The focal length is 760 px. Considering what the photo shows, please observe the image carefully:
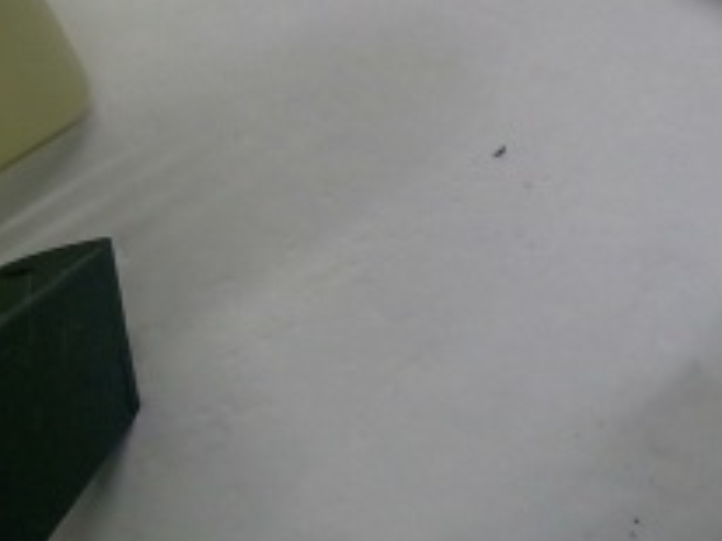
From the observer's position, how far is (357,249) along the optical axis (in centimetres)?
10.5

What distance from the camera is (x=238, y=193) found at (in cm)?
11.1

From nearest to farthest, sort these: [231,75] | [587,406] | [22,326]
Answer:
1. [22,326]
2. [587,406]
3. [231,75]

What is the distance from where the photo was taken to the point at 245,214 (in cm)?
10.9

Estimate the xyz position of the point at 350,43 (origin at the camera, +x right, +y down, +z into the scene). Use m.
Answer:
(-0.001, -0.036, 0.121)

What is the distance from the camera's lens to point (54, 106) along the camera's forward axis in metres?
0.111

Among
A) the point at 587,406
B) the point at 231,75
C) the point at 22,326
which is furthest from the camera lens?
the point at 231,75

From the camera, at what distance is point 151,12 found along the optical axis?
12.6 cm

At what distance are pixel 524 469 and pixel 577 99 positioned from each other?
0.057 metres

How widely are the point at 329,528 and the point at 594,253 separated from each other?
1.98 inches

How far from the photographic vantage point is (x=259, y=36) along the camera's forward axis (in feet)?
0.402

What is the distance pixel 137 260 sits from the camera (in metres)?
0.108

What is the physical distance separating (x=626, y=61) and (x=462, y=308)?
0.162 feet

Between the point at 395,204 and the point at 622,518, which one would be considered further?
the point at 395,204

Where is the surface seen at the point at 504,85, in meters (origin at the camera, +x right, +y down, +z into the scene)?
(0.022, -0.028, 0.115)

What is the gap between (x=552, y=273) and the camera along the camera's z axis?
101 millimetres

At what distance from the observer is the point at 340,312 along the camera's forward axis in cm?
10.2

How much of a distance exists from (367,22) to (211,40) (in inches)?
0.97

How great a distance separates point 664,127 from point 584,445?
0.050 meters

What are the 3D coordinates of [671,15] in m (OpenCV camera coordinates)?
(0.050, -0.041, 0.118)

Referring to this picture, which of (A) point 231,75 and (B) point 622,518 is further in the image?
(A) point 231,75

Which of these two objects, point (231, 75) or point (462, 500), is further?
point (231, 75)
